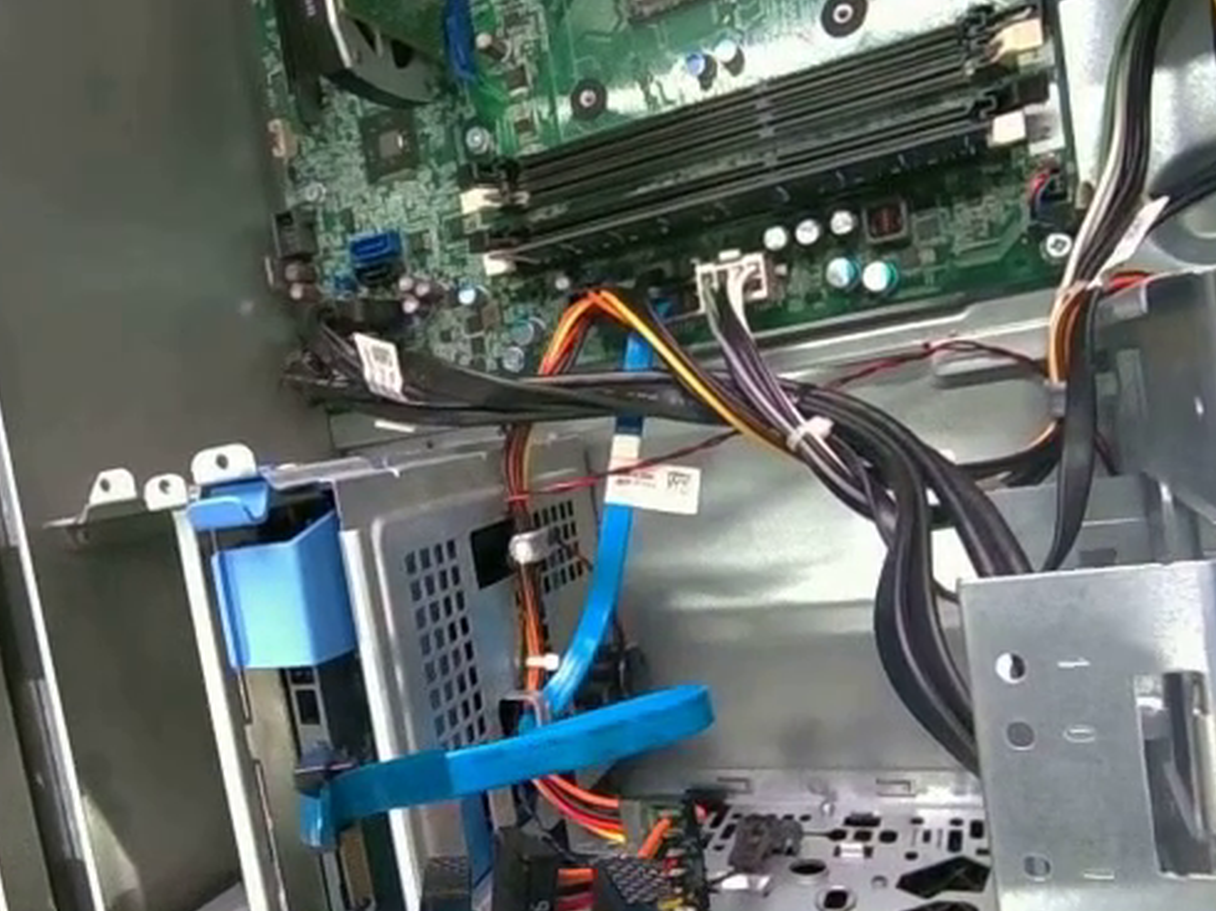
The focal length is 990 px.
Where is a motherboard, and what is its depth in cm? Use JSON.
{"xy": [802, 112], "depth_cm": 27.0}
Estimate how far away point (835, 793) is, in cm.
31.5
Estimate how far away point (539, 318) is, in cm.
31.9
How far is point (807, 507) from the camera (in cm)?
30.8
